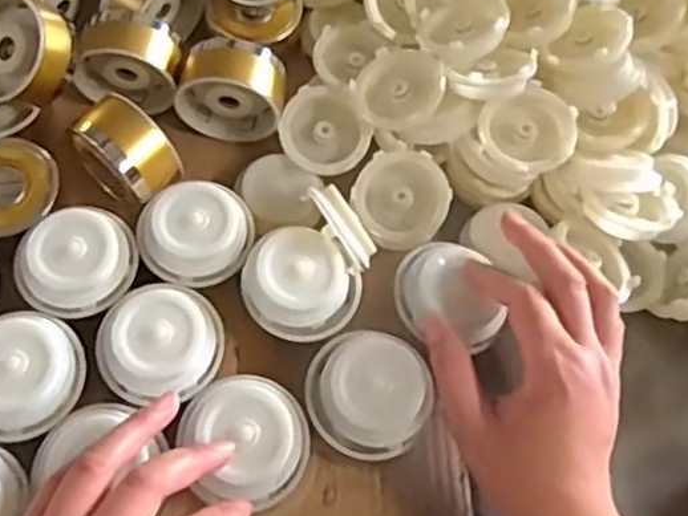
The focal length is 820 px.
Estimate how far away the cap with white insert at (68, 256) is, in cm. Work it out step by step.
Opposite edges: (13, 263), (138, 263)
Real size ≈ 6.9 cm
Apparent size = 138 − 13 = 125 px
Distance from the camera = focal length × real size / apparent size = 820 × 6.9 / 125 = 45.3 cm
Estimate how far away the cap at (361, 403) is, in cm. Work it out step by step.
Opposite edges: (368, 330), (368, 461)
Real size ≈ 7.0 cm
Apparent size = 461 − 330 = 131 px
Distance from the camera = focal length × real size / apparent size = 820 × 7.0 / 131 = 43.8 cm
